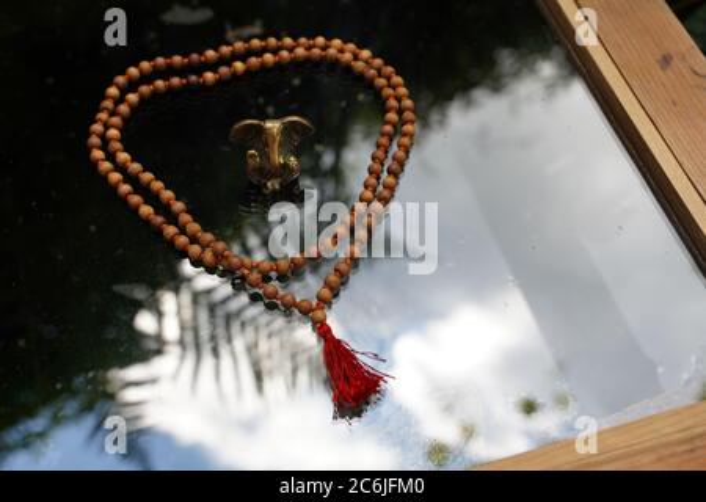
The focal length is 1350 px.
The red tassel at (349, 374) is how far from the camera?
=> The z-distance from the camera to the red tassel at (349, 374) is 69.9 cm.
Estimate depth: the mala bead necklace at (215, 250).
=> The camera sees the mala bead necklace at (215, 250) at a depth of 74.5 cm.
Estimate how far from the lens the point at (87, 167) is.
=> As far as I can tell, the point at (87, 167) is 79.4 cm from the camera.
